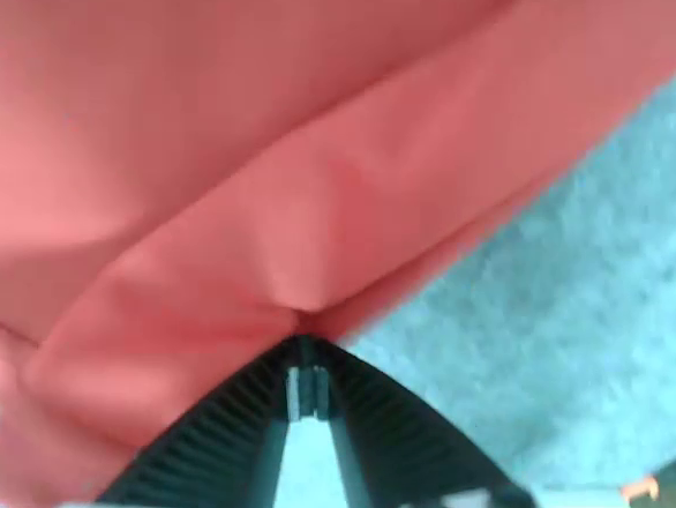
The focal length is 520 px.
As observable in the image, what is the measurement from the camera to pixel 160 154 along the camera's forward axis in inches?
4.17

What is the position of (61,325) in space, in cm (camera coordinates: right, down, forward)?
(-6.5, 1.7, 12.4)

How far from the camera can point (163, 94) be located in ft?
0.336

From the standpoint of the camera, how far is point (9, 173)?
4.15 inches

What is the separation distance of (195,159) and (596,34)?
0.083 meters

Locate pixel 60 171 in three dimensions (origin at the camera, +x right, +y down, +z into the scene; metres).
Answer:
(-0.055, -0.016, 0.106)

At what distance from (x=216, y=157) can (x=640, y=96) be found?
9.3 cm

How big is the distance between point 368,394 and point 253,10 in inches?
3.02

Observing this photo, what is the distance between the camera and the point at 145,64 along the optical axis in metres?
0.099

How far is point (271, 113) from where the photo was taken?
0.346 ft

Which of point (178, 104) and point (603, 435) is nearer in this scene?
point (178, 104)

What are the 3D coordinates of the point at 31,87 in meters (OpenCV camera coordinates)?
(-0.057, -0.031, 0.098)

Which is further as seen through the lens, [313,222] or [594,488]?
[594,488]

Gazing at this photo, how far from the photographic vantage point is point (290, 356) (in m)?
0.121

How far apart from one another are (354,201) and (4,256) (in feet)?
0.252

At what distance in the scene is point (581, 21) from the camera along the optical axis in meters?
0.100

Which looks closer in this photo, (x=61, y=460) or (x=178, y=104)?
(x=178, y=104)

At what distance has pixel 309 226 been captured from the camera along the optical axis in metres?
0.118

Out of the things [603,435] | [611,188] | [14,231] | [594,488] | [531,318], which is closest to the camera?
[14,231]

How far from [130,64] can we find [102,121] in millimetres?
13

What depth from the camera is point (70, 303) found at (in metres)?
0.124

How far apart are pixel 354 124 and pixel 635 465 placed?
0.722ft

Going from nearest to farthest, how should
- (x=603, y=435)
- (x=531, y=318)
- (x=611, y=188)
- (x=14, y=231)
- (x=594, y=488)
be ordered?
(x=14, y=231) → (x=611, y=188) → (x=531, y=318) → (x=603, y=435) → (x=594, y=488)
